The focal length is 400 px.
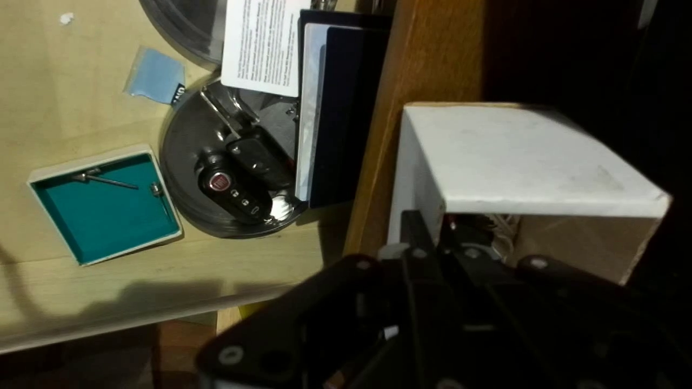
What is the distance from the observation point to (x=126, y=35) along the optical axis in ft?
0.772

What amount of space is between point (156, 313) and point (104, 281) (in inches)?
1.88

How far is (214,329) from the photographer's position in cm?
171.4

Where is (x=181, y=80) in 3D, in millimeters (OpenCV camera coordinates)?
(-109, -76, 259)

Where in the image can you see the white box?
(530,157)

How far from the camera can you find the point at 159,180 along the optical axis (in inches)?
11.01

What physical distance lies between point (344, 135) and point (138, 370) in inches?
69.80

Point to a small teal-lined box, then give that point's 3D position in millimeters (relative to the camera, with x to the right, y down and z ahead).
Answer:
(114, 207), at (-163, 8, 276)

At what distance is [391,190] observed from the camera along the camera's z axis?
8.90 inches

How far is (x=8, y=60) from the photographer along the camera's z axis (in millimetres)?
217

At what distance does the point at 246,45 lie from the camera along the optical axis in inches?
9.88

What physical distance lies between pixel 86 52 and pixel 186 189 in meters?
0.105

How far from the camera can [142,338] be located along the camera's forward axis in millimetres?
1569

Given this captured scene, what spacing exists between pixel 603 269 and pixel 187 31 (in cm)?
25.7

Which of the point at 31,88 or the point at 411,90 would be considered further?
the point at 31,88

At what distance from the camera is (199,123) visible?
26.1 cm

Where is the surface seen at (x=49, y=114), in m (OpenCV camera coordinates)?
(-0.179, -0.049, 0.238)

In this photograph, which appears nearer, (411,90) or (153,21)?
(411,90)

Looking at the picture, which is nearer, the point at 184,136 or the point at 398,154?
the point at 398,154
